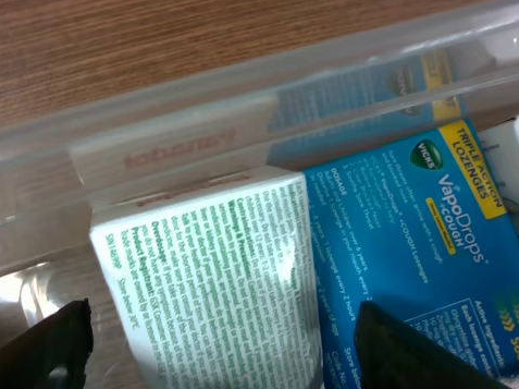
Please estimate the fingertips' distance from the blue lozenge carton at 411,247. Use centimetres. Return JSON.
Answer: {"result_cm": 6.3}
